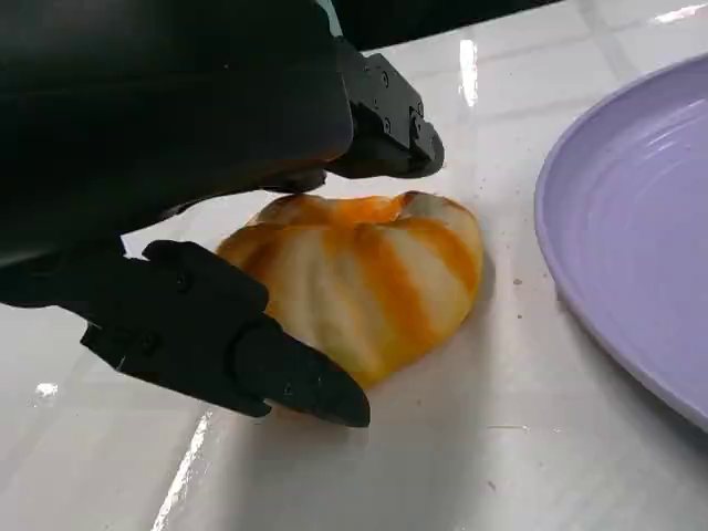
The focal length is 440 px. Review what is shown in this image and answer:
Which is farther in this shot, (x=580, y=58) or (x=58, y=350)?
(x=580, y=58)

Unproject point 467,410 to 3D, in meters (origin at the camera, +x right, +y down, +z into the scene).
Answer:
(0.034, 0.045, 0.136)

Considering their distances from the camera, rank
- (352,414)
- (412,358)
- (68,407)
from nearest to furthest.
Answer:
(352,414), (412,358), (68,407)

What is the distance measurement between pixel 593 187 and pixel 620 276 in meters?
0.043

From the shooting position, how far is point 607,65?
26.6cm

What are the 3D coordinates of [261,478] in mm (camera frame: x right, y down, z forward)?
(-32, 70, 143)

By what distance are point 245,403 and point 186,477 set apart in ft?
0.262

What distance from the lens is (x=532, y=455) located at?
12.1cm

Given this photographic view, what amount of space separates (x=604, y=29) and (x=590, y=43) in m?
0.025

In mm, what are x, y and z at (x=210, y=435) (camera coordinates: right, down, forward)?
(-56, 63, 162)

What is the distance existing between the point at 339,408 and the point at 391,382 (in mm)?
42

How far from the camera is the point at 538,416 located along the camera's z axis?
0.419 feet

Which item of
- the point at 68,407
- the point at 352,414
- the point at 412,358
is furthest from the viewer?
the point at 68,407

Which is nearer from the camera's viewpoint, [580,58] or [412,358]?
[412,358]

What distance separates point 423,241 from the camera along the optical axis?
14.5 centimetres

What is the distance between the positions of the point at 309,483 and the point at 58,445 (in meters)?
0.122

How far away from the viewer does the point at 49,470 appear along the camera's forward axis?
0.174 metres

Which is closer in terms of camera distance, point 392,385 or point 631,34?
point 392,385

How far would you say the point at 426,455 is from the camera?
0.430ft

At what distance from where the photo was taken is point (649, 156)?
0.566 feet

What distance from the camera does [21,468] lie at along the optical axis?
0.180 m

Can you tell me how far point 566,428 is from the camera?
4.84 inches
